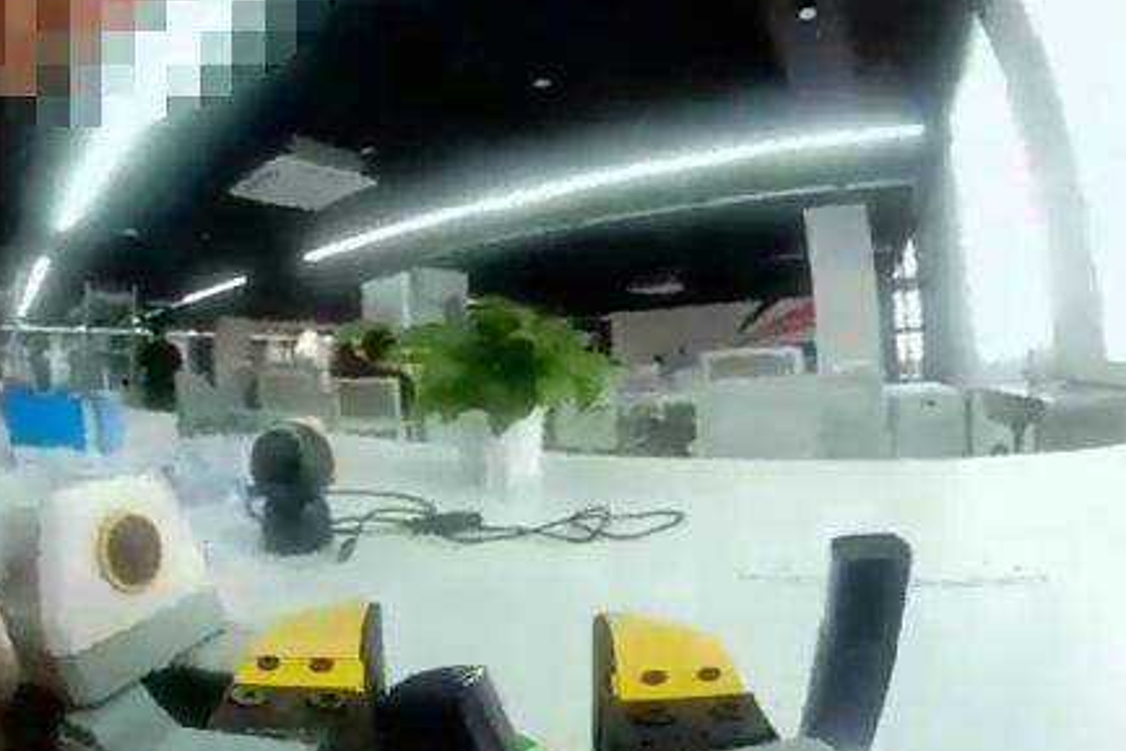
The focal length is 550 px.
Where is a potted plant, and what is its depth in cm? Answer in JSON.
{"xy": [492, 370], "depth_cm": 87.1}
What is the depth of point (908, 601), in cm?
31.2
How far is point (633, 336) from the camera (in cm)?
509.2
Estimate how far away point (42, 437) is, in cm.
97.5
